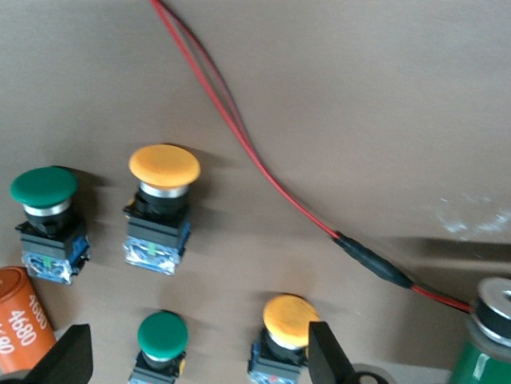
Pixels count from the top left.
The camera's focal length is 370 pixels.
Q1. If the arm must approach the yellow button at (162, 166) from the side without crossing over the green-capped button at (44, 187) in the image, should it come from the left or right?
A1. Right.

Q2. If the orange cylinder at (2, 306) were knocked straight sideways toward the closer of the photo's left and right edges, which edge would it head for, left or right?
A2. Left.

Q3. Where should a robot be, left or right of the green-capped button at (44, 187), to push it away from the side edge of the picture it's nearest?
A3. Left.

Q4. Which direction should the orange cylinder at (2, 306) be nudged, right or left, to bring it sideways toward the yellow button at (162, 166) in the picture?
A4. Right.

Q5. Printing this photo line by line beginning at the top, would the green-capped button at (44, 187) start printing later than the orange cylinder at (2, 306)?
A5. No.

